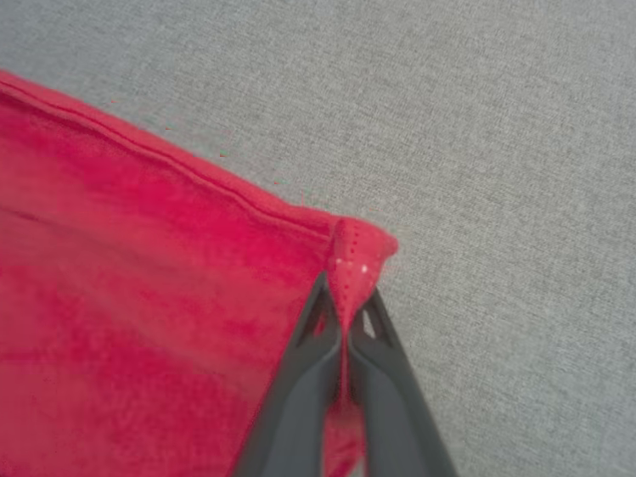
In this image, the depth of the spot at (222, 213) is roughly 17.7 centimetres.
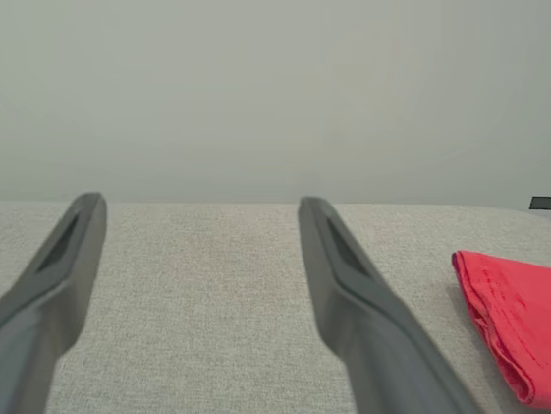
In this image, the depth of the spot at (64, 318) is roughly 8.1 centimetres.
